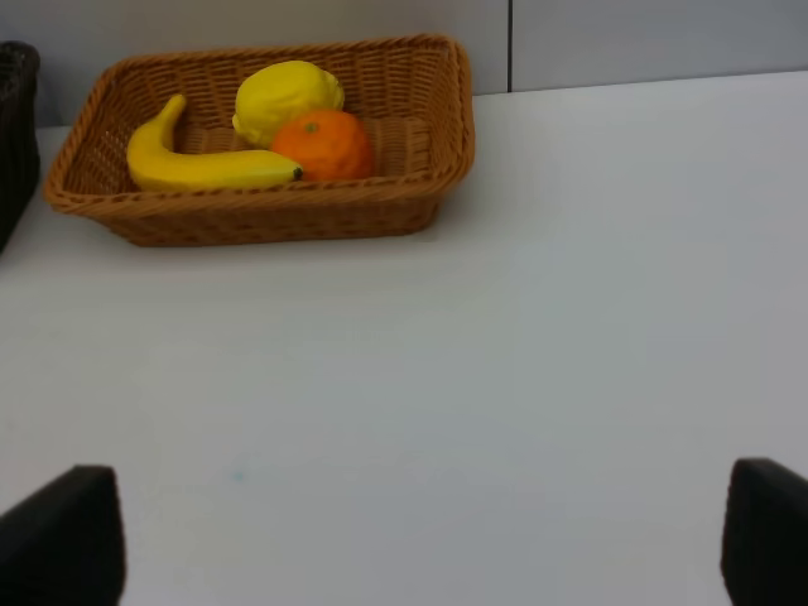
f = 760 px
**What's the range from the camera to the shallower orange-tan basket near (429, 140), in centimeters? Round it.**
61 centimeters.

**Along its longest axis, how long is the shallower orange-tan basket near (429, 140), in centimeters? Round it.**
30 centimeters.

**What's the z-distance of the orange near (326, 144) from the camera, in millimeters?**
530 millimeters.

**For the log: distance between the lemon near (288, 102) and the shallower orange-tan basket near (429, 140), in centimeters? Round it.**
12 centimeters.

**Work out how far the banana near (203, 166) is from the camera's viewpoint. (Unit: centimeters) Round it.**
54 centimeters.

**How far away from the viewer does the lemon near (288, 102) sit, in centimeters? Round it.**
56 centimeters.

